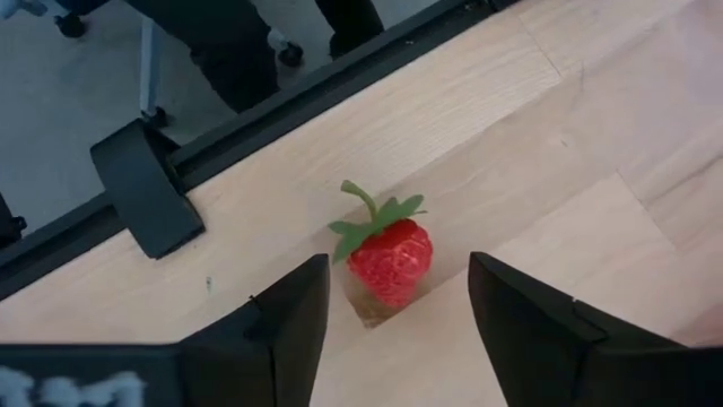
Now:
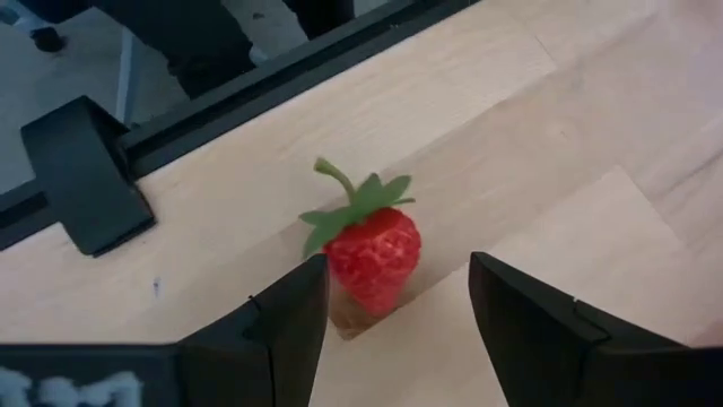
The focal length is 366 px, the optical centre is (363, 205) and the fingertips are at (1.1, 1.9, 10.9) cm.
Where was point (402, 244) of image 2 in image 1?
[416, 252]
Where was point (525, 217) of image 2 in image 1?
[528, 220]
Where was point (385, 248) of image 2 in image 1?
[401, 256]
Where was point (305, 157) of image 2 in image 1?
[332, 169]
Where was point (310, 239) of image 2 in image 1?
[338, 246]
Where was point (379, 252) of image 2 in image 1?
[396, 260]
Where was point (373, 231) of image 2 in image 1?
[391, 241]
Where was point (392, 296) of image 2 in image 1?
[407, 294]
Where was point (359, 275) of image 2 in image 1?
[379, 278]
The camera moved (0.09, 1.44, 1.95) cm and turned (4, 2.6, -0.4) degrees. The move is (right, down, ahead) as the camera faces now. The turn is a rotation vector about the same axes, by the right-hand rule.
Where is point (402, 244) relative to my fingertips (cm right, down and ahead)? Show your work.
Match in image 1: (416, 252)
Lens distortion: small
Without the rotation = (416, 252) rotated by (-4, -2.6, 0.4) degrees = (399, 278)
Parallax in y = 278 - 244 = 34 px
Pixels from centre = 278 - 205 = 73 px
Depth = (focal length * move down - pixels from centre * move ahead) / parallax = (366 * 1.44 - 73 * 1.95) / 34 = (527.04 - 142.35) / 34 = 384.69 / 34 = 11.3 cm
Right of the camera = (x - centre x) * depth / focal length = (402 - 363) * 11.3 / 366 = 1.2 cm
Down from the camera = (y - centre y) * depth / focal length = (244 - 205) * 11.3 / 366 = 1.2 cm
From the fingertips = (right, down, depth) - fingertips = (1.2, 1.2, 11.3) - (1.1, 1.9, 10.9) = (0.1, -0.7, 0.4) cm
Between the fingers? maybe
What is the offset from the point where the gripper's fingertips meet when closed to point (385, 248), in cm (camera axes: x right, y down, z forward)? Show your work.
Match in image 1: (401, 256)
Lens distortion: small
Without the rotation = (401, 256) rotated by (-4, -2.6, 0.4) degrees = (384, 282)
Parallax in y = 282 - 248 = 34 px
Pixels from centre = 282 - 205 = 77 px
Depth = (focal length * move down - pixels from centre * move ahead) / parallax = (366 * 1.44 - 77 * 1.95) / 34 = (527.04 - 150.15) / 34 = 376.89 / 34 = 11.1 cm
Right of the camera = (x - centre x) * depth / focal length = (385 - 363) * 11.1 / 366 = 0.7 cm
Down from the camera = (y - centre y) * depth / focal length = (248 - 205) * 11.1 / 366 = 1.3 cm
From the fingertips = (right, down, depth) - fingertips = (0.7, 1.3, 11.1) - (1.1, 1.9, 10.9) = (-0.4, -0.6, 0.2) cm
Between the fingers? yes
